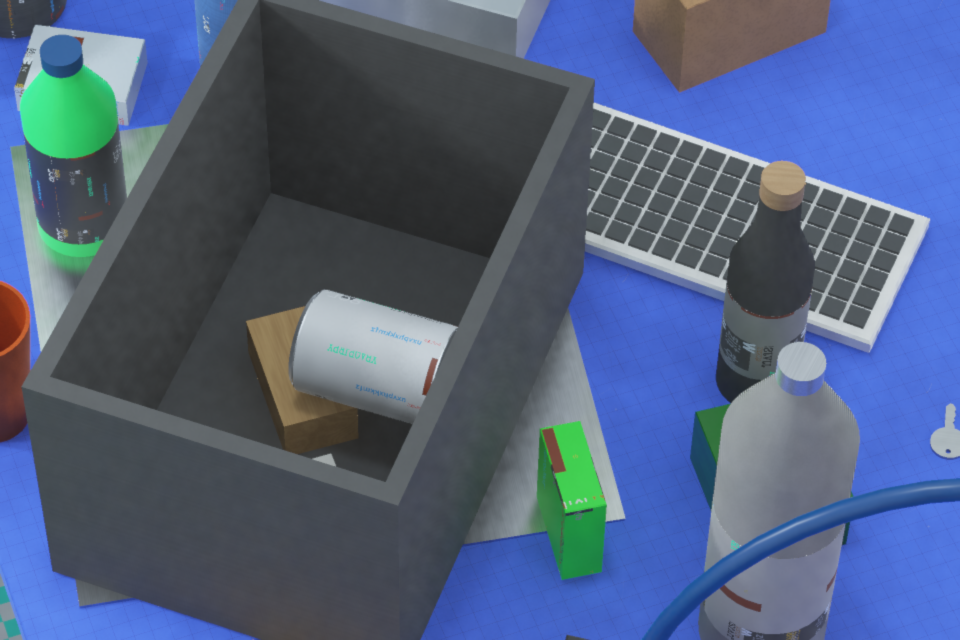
The can at (367, 354) is at a depth of 2.3 m.
The bottle at (772, 484) has a depth from the camera of 2.1 m.
By my estimate, the box at (571, 500) is 2.3 m from the camera.
Between the spot at (0, 604) and the spot at (613, 588), the one that lies farther from the camera is the spot at (0, 604).
The spot at (543, 319) is at a depth of 2.4 m.
In the real scene, the key at (947, 437) and the bottle at (772, 484) are separated by 0.3 m, point to point.
